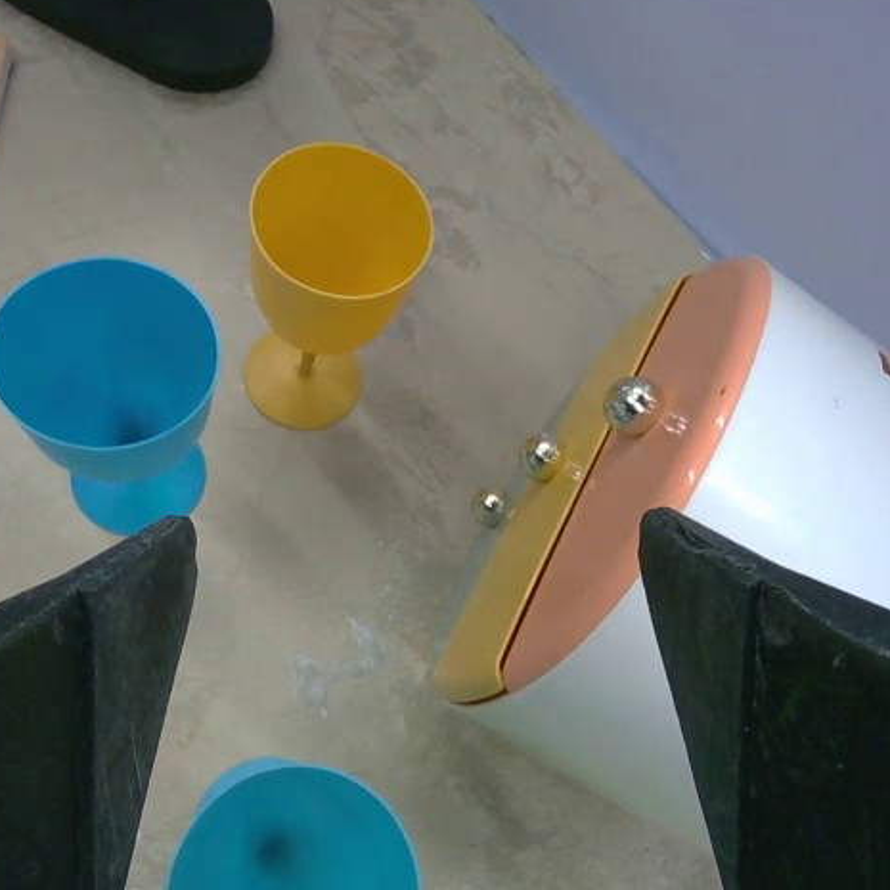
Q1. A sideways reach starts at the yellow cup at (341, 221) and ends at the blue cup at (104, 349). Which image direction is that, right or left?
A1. left

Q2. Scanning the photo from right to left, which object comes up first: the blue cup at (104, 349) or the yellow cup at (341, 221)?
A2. the yellow cup

